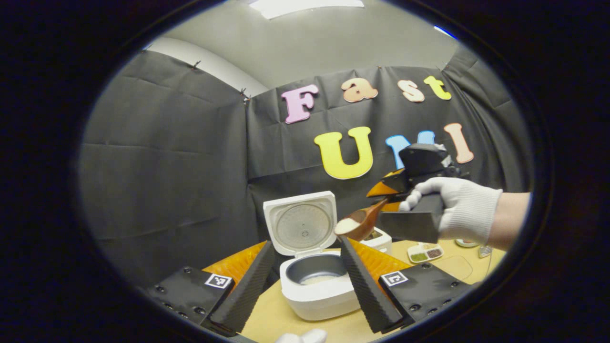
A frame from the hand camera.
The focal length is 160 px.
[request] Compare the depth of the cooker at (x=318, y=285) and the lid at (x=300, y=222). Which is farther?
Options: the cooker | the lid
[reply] the lid
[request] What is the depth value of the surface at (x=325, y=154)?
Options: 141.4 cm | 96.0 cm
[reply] 96.0 cm
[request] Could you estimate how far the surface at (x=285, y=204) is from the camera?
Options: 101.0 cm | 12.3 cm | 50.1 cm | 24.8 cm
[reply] 50.1 cm
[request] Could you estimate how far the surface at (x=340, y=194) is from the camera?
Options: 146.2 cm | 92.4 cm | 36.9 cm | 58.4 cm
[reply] 92.4 cm
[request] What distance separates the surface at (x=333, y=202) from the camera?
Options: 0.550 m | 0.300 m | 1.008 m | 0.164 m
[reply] 0.550 m
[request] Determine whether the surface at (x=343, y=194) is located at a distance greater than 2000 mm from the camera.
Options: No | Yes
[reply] No
